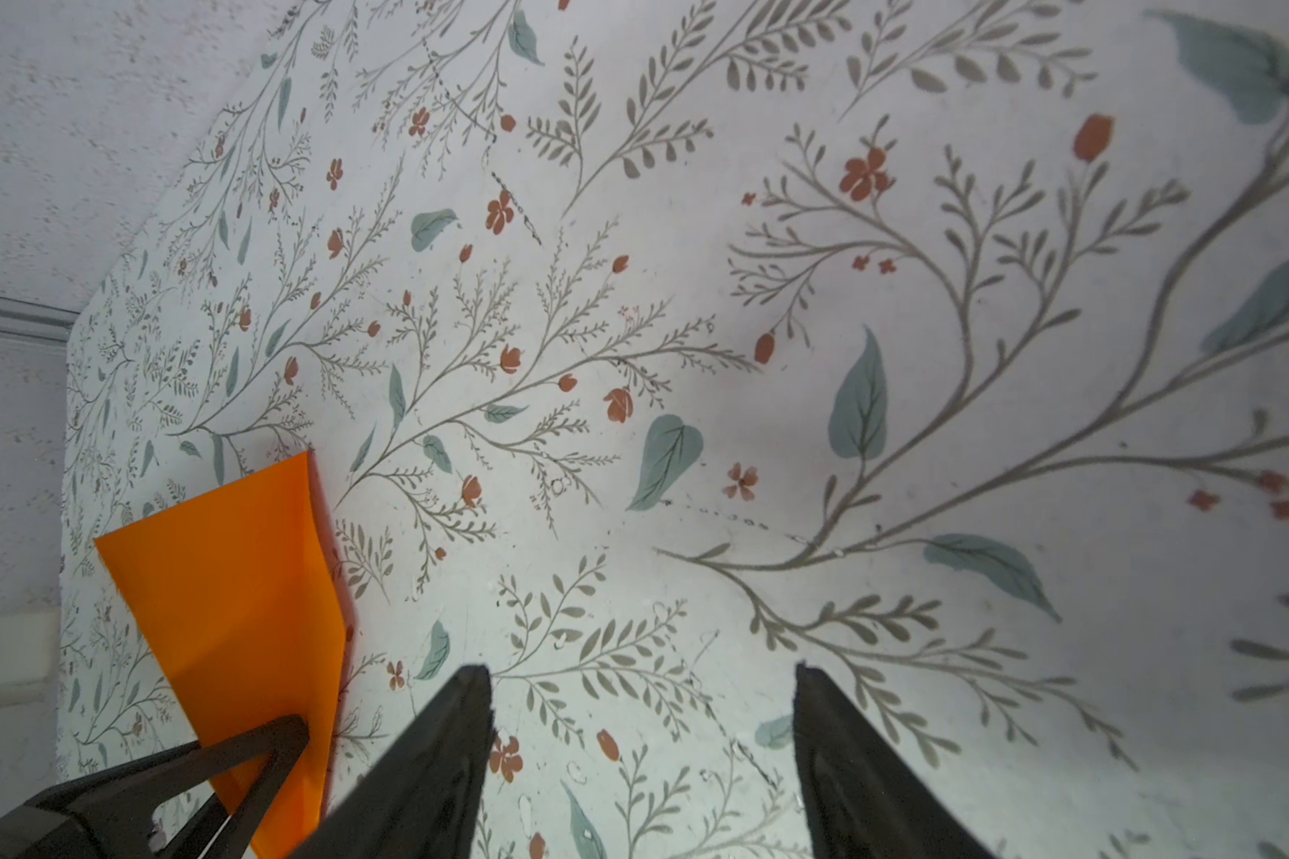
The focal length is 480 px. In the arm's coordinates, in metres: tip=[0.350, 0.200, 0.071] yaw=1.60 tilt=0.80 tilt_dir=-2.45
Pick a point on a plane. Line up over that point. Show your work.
Plane: pixel (240, 598)
Spot straight below the gripper: (739, 627)
Gap right in the picture ≈ -0.234 m
Gap up in the picture ≈ -0.010 m, ignoring height (the point only appears above the landing spot because of the viewpoint)
Picture right, in the arm's axes = (cos(yaw), sin(yaw)) = (cos(1.60), sin(1.60)) = (-0.029, 1.000)
Picture up, in the arm's axes = (-sin(yaw), cos(yaw)) = (-1.000, -0.029)
Move = gap right × picture right + gap up × picture up = -0.234 × (-0.029, 1.000) + (-0.010) × (-1.000, -0.029) = (0.017, -0.234) m
New position = tip + move = (0.350, 0.200) + (0.017, -0.234) = (0.367, -0.034) m
Length of the move = √(0.017² + (-0.234)²) = 0.235 m
Lined up already (within 0.02 m)? 0.235 ≥ 0.02, so no
